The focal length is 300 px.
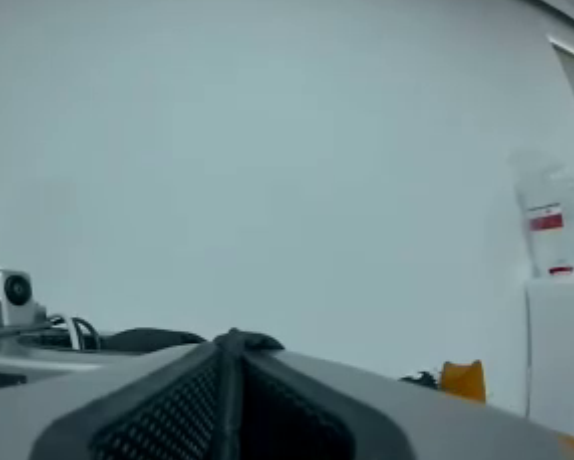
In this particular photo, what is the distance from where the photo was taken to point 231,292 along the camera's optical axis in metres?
0.873

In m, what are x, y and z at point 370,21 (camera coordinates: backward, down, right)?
(-1.156, -0.907, 0.401)

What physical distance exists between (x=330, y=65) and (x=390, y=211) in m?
0.593

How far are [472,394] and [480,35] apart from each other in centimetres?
174.6

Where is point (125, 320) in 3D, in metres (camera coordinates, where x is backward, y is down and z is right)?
(-0.769, 0.266, -0.442)

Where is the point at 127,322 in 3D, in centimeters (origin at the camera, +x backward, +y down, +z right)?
(-77.1, 27.1, -43.6)

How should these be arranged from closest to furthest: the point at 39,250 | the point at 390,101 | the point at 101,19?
the point at 39,250
the point at 101,19
the point at 390,101

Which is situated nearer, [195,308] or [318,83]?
[195,308]

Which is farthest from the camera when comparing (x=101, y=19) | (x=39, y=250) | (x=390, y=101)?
(x=390, y=101)

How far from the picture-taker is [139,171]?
824 millimetres

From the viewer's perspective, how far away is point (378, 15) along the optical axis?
1.177 metres

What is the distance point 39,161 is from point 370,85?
3.995ft

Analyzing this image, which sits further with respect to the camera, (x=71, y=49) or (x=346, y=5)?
(x=346, y=5)

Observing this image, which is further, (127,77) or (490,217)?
(490,217)

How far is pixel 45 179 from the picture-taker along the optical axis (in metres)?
0.731

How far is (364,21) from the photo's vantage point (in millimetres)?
1145

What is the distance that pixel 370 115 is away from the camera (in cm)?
108.6

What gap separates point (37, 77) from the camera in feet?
2.403

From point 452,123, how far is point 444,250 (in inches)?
21.57

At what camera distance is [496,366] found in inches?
45.62

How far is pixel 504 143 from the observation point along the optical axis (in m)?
1.311

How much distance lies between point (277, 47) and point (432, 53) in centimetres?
77.9

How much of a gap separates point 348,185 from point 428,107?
1.826 ft
